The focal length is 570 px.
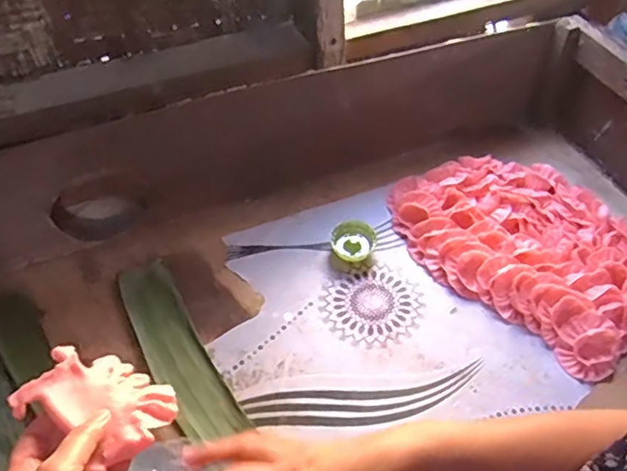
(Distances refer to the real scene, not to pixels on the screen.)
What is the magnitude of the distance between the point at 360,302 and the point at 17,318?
16.40 inches

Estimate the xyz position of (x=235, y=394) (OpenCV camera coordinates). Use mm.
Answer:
(-87, 179, 653)

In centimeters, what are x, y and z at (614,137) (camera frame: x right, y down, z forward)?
(44.3, -14.5, 82.1)

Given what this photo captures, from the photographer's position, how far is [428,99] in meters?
0.934

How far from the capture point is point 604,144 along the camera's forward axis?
2.771 ft

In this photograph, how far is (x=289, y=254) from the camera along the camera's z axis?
794 mm

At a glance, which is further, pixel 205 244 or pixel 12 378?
pixel 205 244

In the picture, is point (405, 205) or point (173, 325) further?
point (405, 205)

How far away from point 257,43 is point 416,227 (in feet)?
1.204

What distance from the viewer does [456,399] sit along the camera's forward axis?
641 mm

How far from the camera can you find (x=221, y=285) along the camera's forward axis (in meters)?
0.747

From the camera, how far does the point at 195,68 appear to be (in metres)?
0.871

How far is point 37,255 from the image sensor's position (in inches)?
30.43

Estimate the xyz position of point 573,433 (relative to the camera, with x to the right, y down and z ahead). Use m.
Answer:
(0.178, 0.135, 0.381)

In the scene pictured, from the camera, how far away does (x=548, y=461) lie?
1.219 feet

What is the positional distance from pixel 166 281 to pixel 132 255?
74 mm

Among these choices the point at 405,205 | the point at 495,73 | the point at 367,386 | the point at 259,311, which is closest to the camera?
the point at 367,386

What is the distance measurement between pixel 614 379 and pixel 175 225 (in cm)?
60.9

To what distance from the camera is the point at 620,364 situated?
2.190ft

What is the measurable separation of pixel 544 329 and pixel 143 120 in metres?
0.610

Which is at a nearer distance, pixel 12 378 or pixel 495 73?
pixel 12 378

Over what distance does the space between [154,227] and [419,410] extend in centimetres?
44.6

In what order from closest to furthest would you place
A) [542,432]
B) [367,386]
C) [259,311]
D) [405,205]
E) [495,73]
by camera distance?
[542,432] < [367,386] < [259,311] < [405,205] < [495,73]
